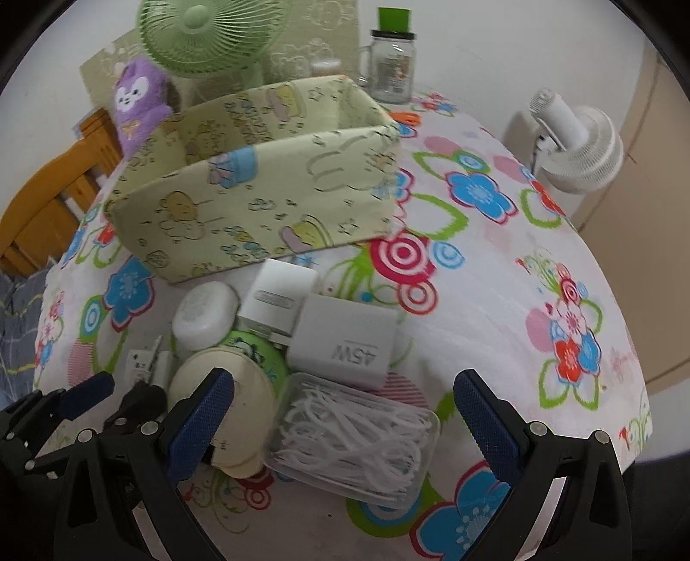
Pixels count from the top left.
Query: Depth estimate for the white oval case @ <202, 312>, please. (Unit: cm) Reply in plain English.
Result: 16.0 centimeters or so.
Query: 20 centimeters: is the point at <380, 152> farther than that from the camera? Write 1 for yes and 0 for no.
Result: 0
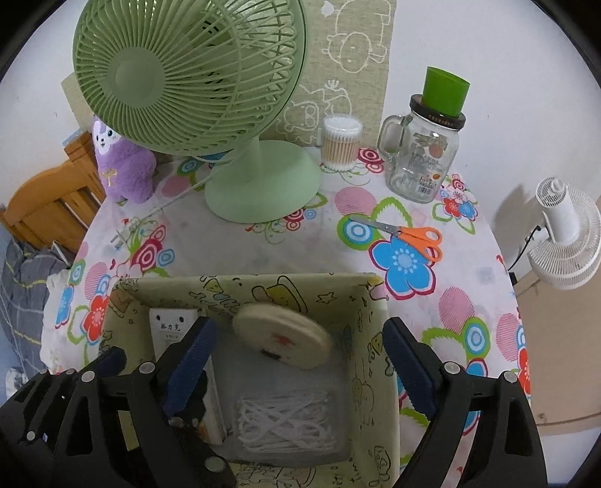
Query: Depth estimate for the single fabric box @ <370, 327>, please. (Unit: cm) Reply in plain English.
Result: 13.2 centimeters or so.
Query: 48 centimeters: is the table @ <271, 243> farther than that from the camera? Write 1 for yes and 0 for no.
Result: 0
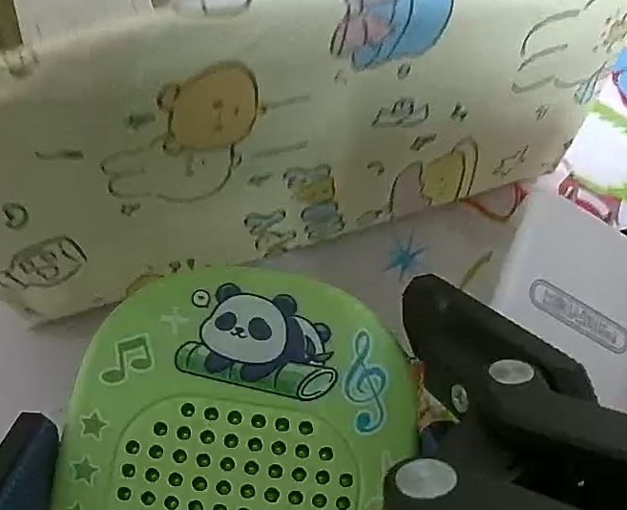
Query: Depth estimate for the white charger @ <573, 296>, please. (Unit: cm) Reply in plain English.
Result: 12.0 centimeters or so.
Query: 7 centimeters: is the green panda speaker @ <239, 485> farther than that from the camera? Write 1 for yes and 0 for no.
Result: 1
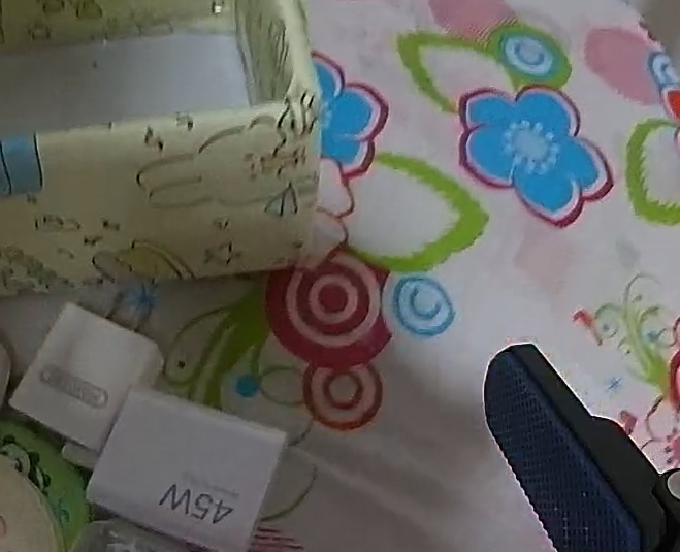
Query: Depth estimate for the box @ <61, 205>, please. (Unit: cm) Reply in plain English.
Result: 18.6 centimeters or so.
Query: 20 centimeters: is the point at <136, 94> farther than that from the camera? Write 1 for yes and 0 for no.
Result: 1
